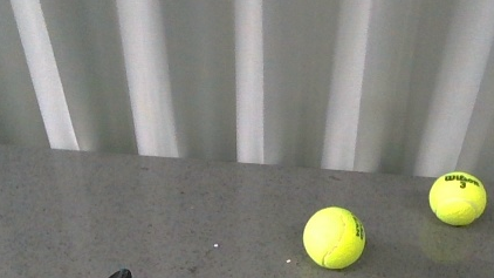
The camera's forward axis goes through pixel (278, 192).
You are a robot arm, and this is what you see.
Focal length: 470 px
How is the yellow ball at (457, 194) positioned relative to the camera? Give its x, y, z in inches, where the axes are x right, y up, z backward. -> 8.7, -0.1, -22.7
